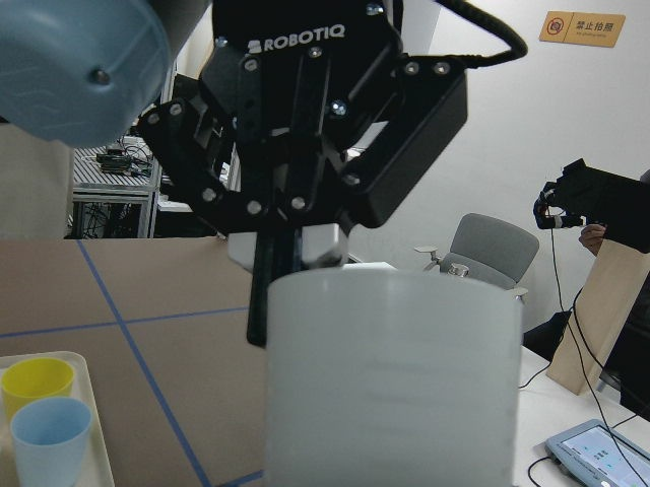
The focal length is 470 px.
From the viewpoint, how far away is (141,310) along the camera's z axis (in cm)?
90.2

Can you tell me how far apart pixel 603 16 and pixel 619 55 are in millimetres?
213

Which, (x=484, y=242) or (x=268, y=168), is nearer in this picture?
(x=268, y=168)

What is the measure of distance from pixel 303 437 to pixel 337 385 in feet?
0.056

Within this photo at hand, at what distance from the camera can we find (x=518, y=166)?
2.640 m

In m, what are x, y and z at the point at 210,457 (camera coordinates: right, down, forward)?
(-0.150, 0.280, 0.610)

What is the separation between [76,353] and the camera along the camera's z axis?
2.437 ft

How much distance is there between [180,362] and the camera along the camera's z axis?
78.1 cm

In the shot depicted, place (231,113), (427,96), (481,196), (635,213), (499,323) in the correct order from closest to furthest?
(499,323), (427,96), (231,113), (635,213), (481,196)

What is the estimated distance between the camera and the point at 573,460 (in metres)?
0.901

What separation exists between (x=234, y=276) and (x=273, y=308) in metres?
1.038

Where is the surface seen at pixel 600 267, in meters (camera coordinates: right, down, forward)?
(0.676, 0.062, 1.155)

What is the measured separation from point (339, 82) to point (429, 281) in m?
0.094

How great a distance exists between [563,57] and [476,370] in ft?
9.140

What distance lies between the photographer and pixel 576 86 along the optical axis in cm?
238.4

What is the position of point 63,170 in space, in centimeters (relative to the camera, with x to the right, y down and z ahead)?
(-87.0, -23.6, 155.4)

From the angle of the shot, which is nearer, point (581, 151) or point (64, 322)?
point (64, 322)

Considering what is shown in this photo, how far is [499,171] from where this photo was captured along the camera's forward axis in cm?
273.0

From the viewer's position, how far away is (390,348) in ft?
0.364

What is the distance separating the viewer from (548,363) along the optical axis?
1.330 m

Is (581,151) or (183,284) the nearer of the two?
(183,284)

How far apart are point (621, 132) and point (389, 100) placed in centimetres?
250.6

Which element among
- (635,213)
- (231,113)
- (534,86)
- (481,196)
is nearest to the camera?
(231,113)
